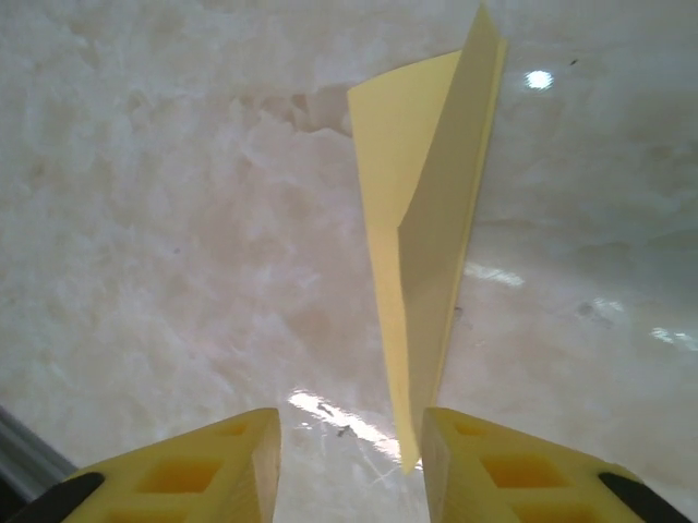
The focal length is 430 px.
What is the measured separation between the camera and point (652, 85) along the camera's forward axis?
0.554ft

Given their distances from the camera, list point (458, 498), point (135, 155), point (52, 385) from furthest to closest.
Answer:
point (52, 385) > point (135, 155) > point (458, 498)

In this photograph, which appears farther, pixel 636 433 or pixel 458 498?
pixel 636 433

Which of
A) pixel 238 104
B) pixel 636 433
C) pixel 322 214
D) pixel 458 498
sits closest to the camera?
pixel 458 498

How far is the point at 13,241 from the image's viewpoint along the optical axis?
34.3 centimetres

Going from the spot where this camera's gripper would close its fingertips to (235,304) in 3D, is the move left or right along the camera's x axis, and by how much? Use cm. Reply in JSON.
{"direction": "left", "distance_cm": 6.7}

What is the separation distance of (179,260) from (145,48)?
0.148 meters

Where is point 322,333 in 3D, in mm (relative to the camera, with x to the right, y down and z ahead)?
(-14, 36, 225)

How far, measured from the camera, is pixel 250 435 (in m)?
0.076

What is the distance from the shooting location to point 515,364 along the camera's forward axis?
0.187 meters

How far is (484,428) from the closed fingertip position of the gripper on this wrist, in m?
0.029

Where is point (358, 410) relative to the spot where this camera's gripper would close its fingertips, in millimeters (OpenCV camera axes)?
(4, 37, 123)

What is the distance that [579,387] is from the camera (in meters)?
0.176

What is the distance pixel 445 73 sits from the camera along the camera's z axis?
0.202 meters

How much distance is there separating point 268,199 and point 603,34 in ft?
0.573

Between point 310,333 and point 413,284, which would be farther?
point 310,333

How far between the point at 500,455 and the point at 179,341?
0.776 feet

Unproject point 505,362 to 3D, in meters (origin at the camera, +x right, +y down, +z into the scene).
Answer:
(0.069, 0.042, 0.188)

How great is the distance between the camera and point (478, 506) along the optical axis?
0.186ft

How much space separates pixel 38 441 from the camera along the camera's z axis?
1.060ft

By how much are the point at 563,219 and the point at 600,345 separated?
0.054m

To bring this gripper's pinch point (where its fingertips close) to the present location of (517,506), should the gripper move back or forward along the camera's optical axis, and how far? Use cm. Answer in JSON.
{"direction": "back", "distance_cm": 3.6}

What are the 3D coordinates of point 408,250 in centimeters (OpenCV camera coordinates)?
(2.9, -0.8, 20.8)

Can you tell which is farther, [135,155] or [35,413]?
[35,413]

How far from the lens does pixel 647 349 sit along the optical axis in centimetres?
16.7

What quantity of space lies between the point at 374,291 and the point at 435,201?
0.174 ft

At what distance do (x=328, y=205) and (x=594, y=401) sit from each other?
151mm
